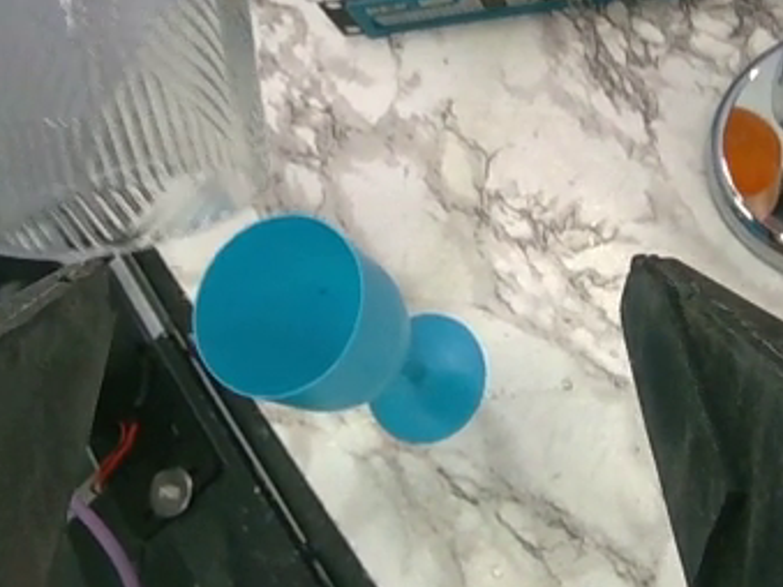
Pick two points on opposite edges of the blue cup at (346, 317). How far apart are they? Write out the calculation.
Physical span: about 6.9 cm
Edge pixels: (321, 410), (364, 257)
Apparent span = sqrt((364 - 321)^2 + (410 - 257)^2) = 159 px
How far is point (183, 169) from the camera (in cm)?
18.0
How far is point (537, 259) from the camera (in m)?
0.528
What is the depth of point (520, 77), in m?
0.585
